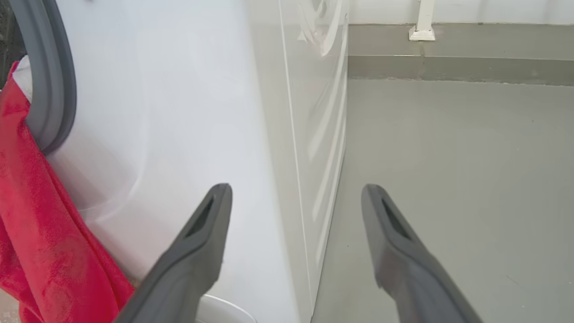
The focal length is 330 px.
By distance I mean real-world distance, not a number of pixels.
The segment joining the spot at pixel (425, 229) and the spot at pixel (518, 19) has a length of 93.4 centimeters.
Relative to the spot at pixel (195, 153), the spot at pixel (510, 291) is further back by 25.6 centimeters.
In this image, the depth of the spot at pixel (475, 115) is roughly 82.8 centimeters.
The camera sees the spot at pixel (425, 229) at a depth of 57.8 centimeters.
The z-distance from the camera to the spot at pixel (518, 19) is 107.4 centimeters.
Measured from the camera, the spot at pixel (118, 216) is 30.2 centimeters away.
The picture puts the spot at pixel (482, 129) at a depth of 78.3 centimeters.
